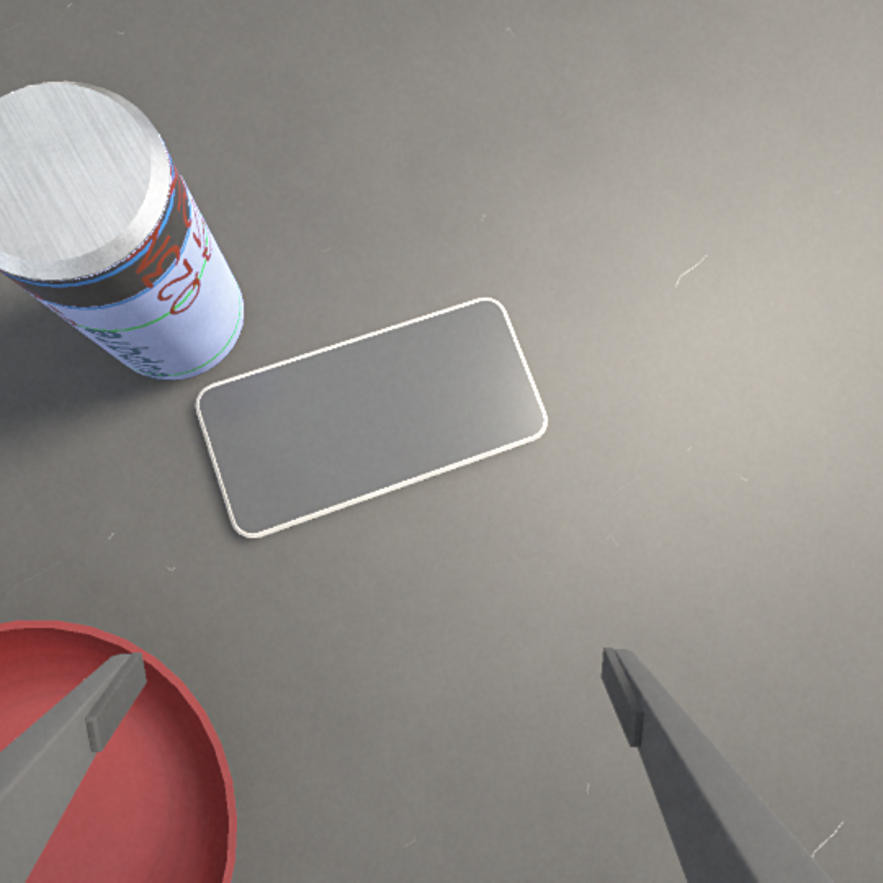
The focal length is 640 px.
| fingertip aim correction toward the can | left 88mm, up 78mm |
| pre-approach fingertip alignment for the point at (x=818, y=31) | right 233mm, up 190mm |
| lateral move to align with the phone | left 16mm |
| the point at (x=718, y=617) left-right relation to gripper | right |
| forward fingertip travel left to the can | 101mm |
